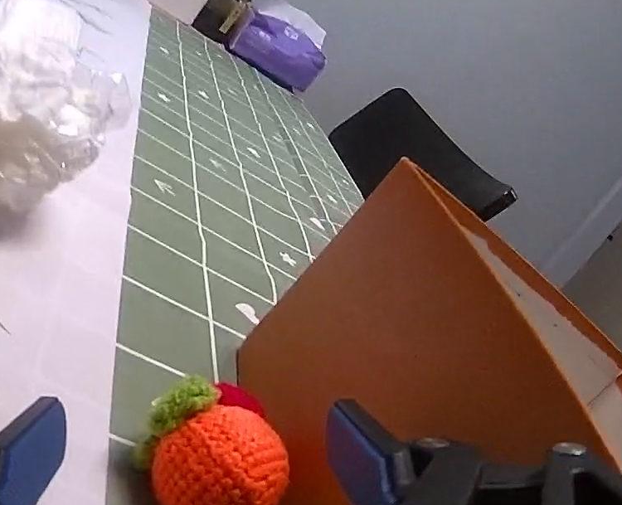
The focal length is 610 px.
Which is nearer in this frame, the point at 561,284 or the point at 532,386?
the point at 532,386

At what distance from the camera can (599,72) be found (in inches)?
49.41

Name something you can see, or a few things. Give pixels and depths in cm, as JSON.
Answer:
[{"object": "box", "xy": [415, 334], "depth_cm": 18.9}, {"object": "crochet orange", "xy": [218, 470], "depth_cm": 16.7}]

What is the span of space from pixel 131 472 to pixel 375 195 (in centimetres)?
14.5

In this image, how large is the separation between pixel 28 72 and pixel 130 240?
11.6 cm

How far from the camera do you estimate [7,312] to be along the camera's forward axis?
200 millimetres

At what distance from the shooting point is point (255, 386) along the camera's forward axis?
10.01 inches

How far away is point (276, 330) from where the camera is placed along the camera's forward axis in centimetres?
26.7

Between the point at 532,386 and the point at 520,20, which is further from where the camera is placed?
the point at 520,20

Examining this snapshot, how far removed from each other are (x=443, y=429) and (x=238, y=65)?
850mm

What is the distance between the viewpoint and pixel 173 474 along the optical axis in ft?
0.555

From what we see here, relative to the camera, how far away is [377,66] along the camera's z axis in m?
1.146

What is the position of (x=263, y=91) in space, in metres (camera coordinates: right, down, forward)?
(-0.065, -0.232, 0.879)

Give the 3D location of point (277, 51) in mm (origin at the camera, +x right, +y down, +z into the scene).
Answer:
(-48, -331, 993)

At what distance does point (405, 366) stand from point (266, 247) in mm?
242

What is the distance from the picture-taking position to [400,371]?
0.185 metres

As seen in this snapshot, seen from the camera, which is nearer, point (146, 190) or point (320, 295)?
point (320, 295)

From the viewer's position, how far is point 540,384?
14.0 cm
